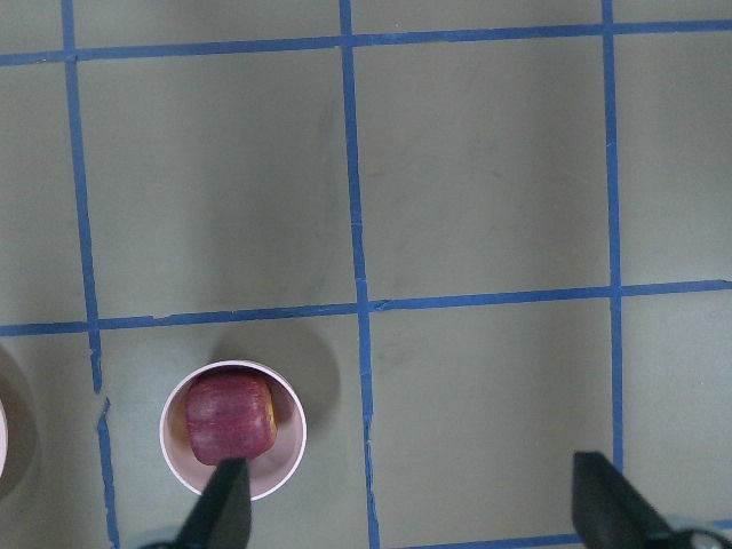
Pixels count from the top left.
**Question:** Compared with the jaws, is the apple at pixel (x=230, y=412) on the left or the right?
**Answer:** Left

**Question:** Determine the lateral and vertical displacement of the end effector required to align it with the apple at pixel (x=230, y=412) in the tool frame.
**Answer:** Left 13.0 centimetres / down 8.5 centimetres

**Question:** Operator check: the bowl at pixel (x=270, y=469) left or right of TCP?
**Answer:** Left

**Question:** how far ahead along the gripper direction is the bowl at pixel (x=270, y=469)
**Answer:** 29.4 centimetres

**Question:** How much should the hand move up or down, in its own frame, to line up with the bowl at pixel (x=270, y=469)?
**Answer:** Down 14.5 centimetres

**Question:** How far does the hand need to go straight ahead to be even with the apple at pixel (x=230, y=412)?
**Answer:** 27.5 centimetres

